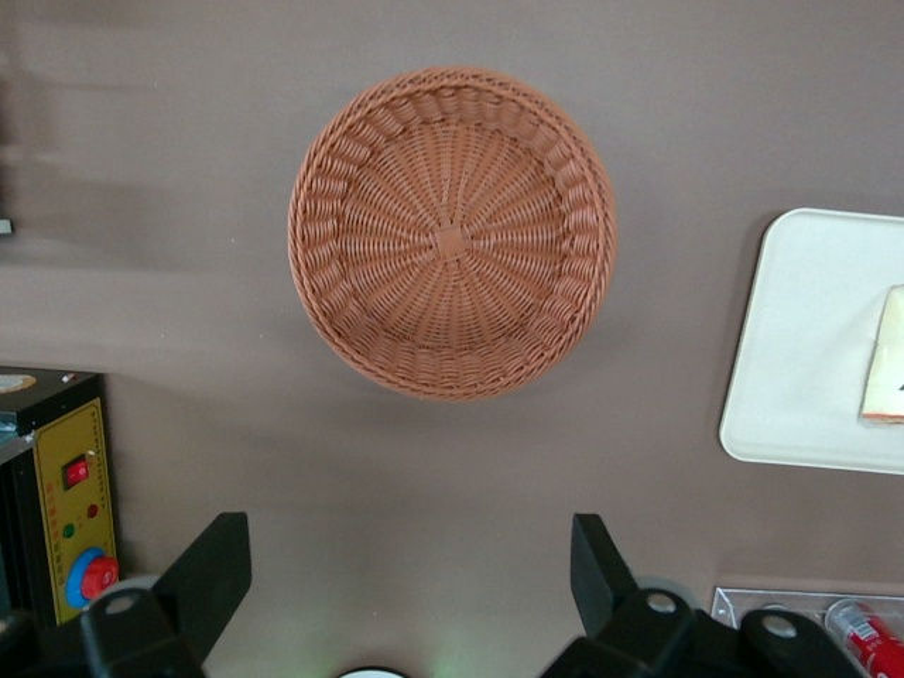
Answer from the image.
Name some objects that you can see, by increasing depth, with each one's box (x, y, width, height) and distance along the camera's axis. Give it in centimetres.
1. black yellow machine: [0, 366, 119, 261]; 52.3 cm
2. brown wicker basket: [288, 68, 328, 332]; 52.8 cm
3. white rectangular tray: [720, 209, 184, 264]; 54.7 cm
4. red soda can: [825, 599, 79, 79]; 61.2 cm

